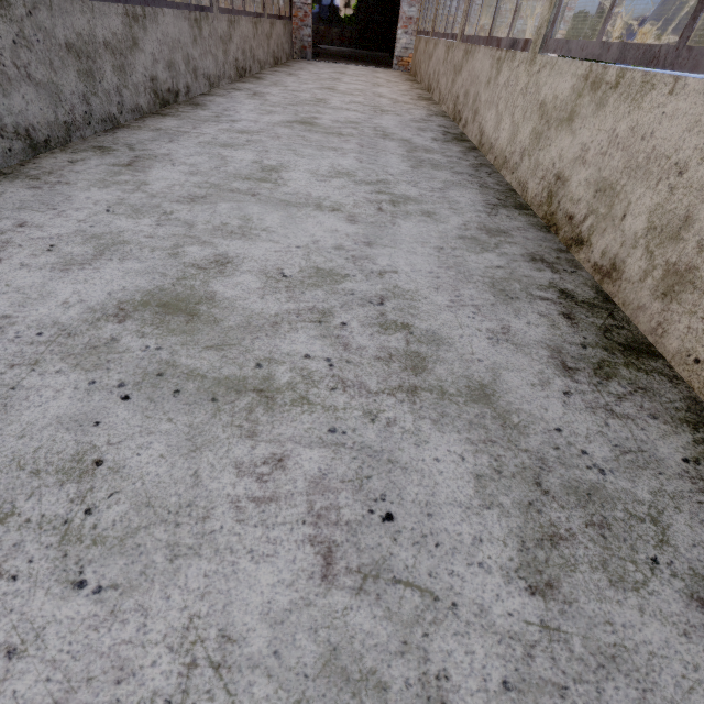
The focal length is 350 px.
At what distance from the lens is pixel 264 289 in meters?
1.46

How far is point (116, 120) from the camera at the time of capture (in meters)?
3.13

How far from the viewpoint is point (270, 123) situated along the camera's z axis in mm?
3736

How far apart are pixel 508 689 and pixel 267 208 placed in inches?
86.4

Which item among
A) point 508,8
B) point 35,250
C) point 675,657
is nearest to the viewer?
point 675,657

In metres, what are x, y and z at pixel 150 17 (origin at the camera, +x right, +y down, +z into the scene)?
(-2.00, -3.31, 3.48)

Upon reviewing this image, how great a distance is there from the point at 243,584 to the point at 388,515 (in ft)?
1.10

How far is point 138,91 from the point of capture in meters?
3.40

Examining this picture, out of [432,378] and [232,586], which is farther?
[432,378]

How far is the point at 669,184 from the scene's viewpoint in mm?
1408

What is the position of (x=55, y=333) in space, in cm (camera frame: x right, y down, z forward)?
(-98, -6, 117)

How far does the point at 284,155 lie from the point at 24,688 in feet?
10.5

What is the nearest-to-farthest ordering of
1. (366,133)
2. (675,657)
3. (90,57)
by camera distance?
(675,657), (90,57), (366,133)

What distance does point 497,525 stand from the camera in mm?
830

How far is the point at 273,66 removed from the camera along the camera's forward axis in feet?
26.6

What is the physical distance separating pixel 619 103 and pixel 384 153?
1.93 metres

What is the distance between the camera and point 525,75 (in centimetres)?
278

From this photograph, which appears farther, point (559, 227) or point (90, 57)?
point (90, 57)

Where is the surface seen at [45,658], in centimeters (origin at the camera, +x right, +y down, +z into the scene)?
(-52, 52, 60)

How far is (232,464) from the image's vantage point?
0.88m

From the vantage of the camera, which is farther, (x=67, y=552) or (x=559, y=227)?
(x=559, y=227)

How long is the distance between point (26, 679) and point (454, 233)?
222 cm

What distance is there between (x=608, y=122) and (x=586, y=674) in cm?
227
